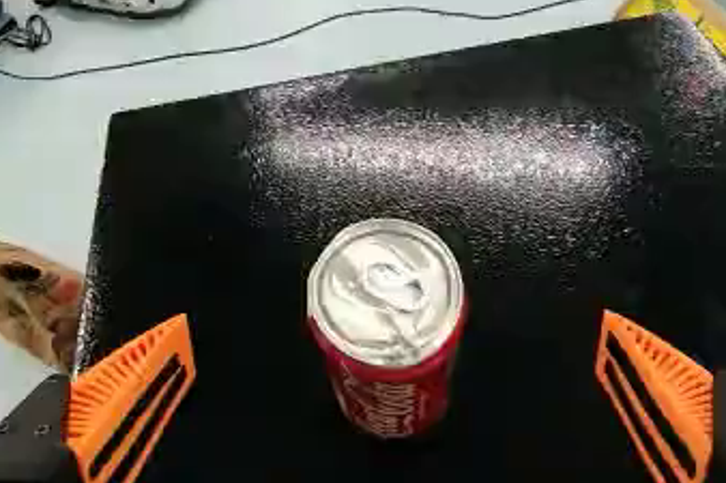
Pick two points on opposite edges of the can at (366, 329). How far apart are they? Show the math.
Real span ≈ 5.2 cm
Edge pixels: (310, 329), (462, 329)
Apparent span = 462 - 310 = 152 px
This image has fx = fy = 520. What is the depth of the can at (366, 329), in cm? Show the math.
Distance = focal length × real span / apparent span = 520 × 5.2 / 152 = 17.8 cm
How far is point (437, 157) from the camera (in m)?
0.35
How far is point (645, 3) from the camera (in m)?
1.45
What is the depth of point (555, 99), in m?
0.38
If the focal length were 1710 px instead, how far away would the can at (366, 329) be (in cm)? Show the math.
Distance = focal length × real span / apparent span = 1710 × 5.2 / 152 = 58.5 cm
